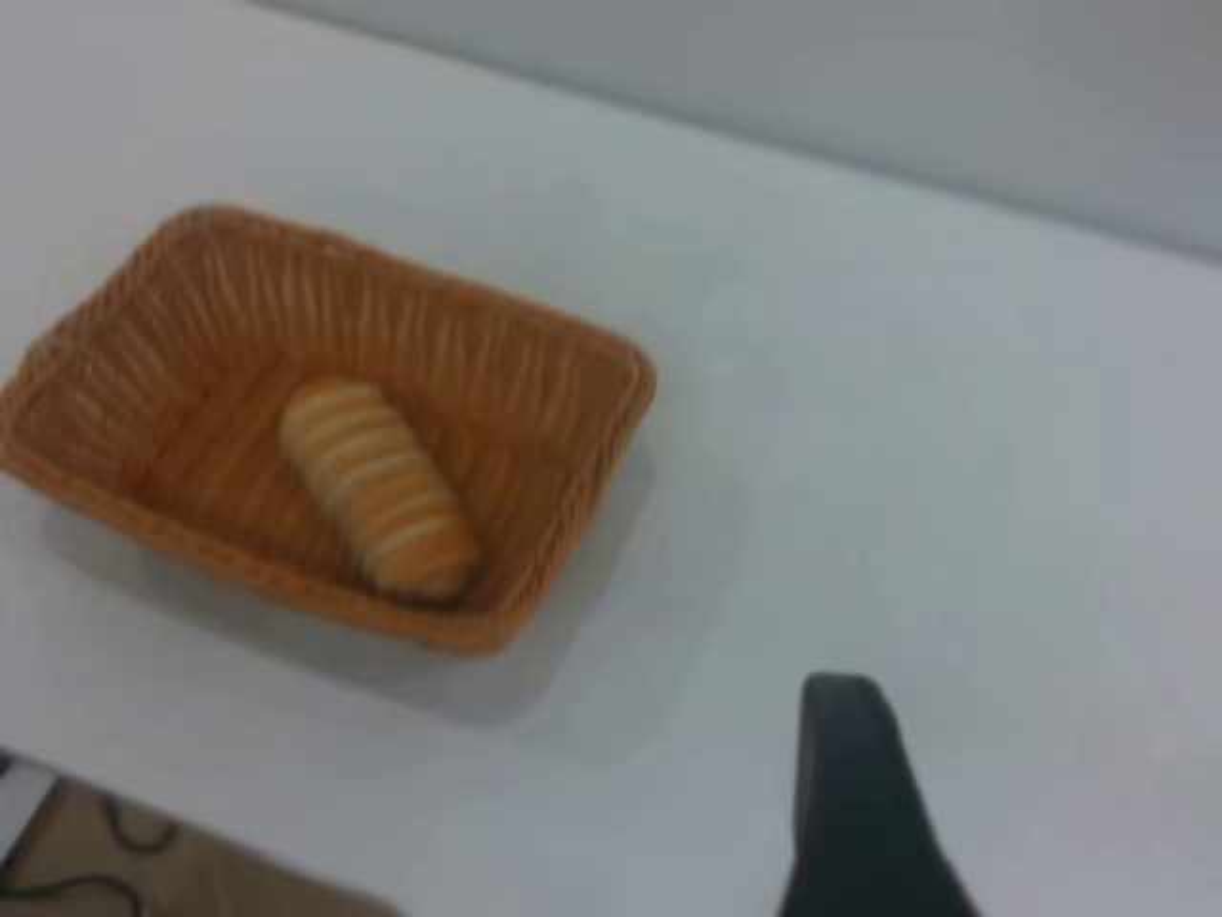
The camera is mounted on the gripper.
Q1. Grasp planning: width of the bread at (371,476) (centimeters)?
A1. 5.9 centimeters

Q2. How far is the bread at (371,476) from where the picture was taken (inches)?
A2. 23.5 inches

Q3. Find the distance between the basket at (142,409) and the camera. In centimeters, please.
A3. 64.9 centimeters

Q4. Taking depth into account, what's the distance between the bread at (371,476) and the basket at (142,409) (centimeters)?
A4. 15.1 centimeters

